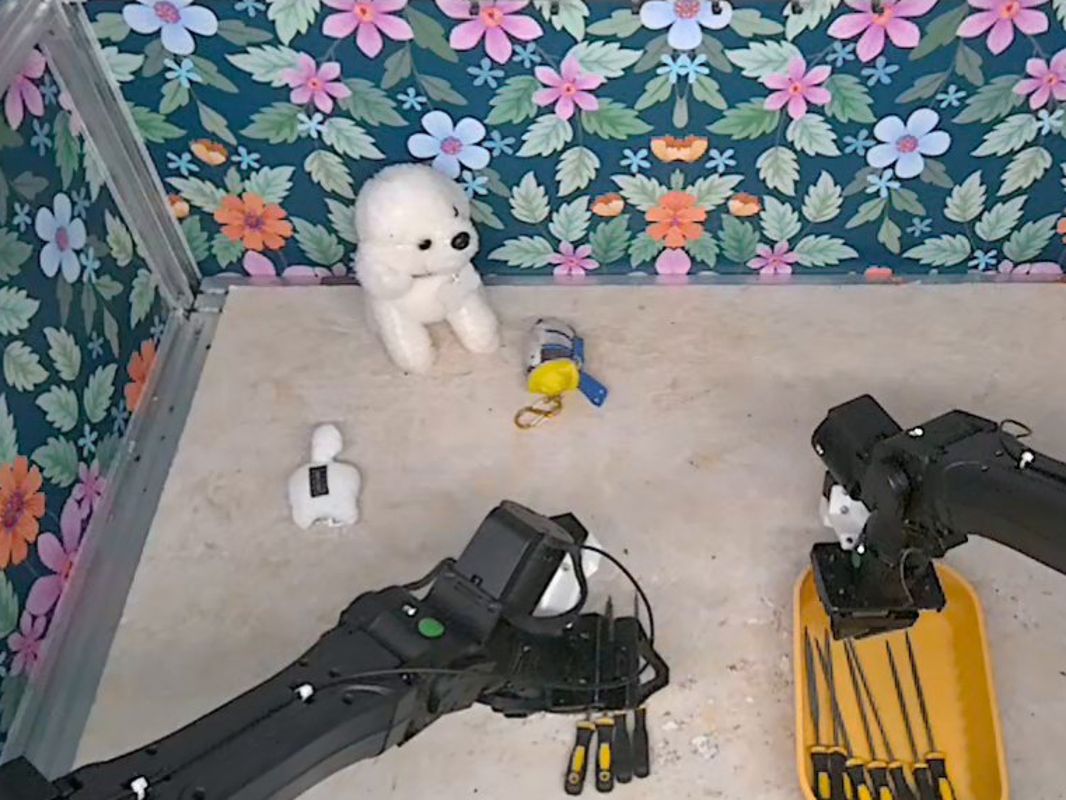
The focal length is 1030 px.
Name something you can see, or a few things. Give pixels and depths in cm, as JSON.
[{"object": "white plush seal toy", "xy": [416, 238], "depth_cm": 102.8}, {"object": "yellow blue small toy", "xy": [552, 359], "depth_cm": 109.6}]
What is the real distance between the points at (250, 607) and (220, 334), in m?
0.368
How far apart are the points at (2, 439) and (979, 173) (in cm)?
104.0
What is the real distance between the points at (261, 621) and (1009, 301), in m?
0.904
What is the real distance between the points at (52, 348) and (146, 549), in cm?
22.4
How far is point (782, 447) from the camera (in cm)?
108.6
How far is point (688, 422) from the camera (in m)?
1.112
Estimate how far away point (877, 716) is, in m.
0.891
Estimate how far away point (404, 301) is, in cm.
109.2
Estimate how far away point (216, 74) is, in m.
1.051
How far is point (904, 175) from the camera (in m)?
1.162
